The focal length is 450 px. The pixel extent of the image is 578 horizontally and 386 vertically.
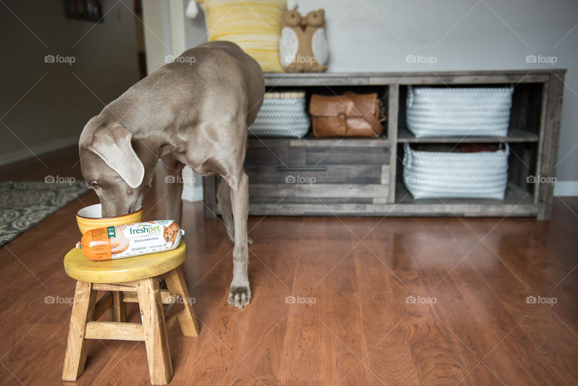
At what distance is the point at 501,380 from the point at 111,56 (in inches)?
239

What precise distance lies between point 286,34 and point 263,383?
2.17 meters

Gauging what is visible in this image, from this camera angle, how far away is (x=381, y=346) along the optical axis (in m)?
1.51

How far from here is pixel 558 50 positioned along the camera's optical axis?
9.91 ft

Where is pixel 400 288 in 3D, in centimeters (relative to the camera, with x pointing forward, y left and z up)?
(191, -47, -41)

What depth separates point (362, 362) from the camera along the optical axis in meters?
1.42

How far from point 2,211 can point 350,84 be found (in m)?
2.34

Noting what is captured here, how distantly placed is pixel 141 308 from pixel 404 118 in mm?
2475

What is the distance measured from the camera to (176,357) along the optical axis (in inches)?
57.1

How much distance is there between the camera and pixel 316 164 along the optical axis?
2775 mm

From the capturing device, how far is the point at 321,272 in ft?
6.81

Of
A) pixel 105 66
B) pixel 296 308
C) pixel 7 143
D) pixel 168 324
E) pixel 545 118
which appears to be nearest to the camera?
pixel 168 324

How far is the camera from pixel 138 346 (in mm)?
1512

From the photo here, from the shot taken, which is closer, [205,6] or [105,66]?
[205,6]

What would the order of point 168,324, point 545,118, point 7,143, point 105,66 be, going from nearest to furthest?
point 168,324, point 545,118, point 7,143, point 105,66

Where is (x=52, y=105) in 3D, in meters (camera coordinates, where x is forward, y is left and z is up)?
(4.95, 2.60, 0.96)

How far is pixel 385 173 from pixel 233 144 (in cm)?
134

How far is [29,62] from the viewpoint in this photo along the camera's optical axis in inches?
181

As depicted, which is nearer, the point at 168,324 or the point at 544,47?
the point at 168,324

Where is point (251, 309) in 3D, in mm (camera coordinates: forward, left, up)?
(1765, 145, -455)

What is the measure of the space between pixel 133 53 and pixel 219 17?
14.6ft

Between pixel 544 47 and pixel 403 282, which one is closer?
pixel 403 282

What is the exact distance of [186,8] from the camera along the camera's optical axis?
295cm
